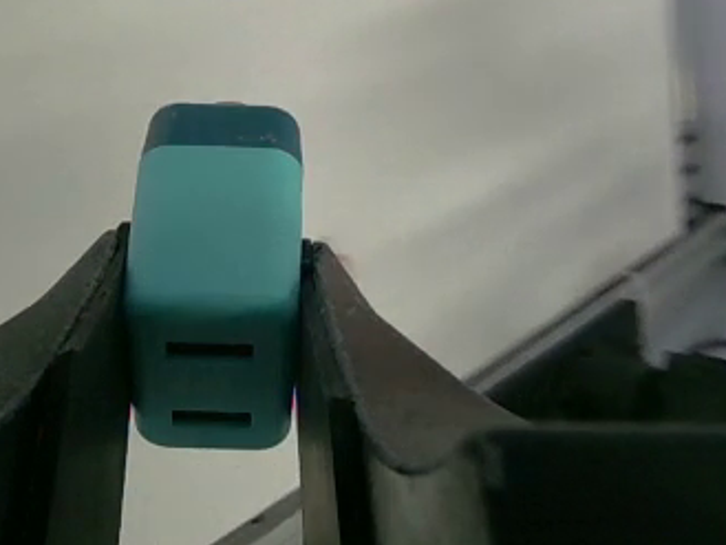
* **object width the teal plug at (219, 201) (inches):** 1.0
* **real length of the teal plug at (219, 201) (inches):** 2.2
